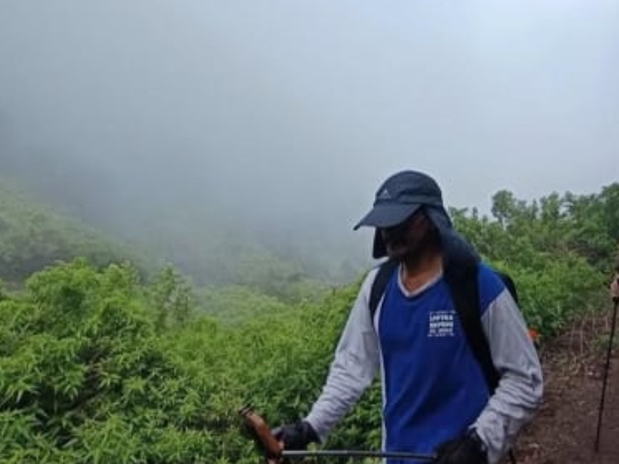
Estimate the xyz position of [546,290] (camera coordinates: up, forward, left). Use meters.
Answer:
(-0.84, 9.37, -3.39)

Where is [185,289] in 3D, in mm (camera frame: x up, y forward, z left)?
(-862, 10361, 1836)

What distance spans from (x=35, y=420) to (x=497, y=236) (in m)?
8.62

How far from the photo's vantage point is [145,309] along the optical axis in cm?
780

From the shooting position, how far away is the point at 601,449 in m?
5.76

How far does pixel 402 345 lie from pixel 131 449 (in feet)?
11.7

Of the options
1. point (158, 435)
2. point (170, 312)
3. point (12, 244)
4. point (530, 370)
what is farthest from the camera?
point (12, 244)

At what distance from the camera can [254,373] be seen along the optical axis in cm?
725

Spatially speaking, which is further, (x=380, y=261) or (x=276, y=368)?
(x=276, y=368)

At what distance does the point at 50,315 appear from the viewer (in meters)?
6.89

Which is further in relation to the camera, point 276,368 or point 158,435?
point 276,368

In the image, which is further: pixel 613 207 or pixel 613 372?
pixel 613 207

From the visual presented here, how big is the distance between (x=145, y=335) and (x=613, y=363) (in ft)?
17.6

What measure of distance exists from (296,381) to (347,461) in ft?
3.91

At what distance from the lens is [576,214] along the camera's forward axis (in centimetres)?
1512

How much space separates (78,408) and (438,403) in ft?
14.5

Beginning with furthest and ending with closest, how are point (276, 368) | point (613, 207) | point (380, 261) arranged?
1. point (613, 207)
2. point (276, 368)
3. point (380, 261)

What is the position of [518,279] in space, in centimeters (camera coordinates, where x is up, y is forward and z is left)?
(-69, 964, -306)

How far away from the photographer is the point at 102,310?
6.92 metres

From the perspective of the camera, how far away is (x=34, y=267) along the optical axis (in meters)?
37.8

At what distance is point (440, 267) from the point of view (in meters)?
2.75

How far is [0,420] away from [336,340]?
3.34 metres

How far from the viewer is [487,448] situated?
248 centimetres
